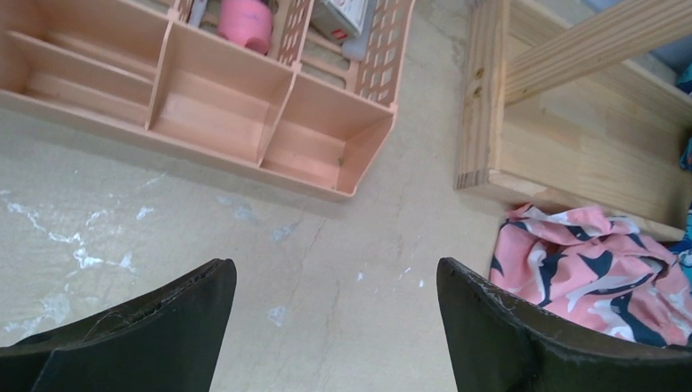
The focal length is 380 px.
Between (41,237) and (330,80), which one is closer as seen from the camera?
(41,237)

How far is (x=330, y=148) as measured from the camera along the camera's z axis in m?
0.361

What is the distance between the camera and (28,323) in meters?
0.253

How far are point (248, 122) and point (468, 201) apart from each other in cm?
25.7

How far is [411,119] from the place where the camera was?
40.8cm

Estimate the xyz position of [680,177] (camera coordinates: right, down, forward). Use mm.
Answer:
(573, -31, 635)

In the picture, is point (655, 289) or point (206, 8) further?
point (655, 289)

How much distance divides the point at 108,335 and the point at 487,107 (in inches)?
15.61

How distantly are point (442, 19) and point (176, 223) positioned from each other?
1.198ft

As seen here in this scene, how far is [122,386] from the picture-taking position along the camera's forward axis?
0.249 feet

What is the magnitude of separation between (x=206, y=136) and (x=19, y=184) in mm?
125

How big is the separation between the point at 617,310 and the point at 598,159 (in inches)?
8.40

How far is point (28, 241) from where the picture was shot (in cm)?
25.9

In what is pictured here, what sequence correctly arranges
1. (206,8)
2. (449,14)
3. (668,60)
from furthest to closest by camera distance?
(668,60) > (449,14) > (206,8)

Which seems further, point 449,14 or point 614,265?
point 449,14

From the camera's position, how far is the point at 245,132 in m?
0.305

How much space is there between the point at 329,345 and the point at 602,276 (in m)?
0.298

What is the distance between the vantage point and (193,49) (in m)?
0.256

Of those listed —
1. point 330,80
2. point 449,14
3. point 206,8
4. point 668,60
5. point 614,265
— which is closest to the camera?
point 206,8

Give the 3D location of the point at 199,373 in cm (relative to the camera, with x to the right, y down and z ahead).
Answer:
(-4.4, 5.3, 11.4)

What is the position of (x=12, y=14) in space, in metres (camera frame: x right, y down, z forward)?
(-0.186, -0.101, 0.217)

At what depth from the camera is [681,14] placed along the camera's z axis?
26.3 cm

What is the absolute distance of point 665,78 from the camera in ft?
2.186
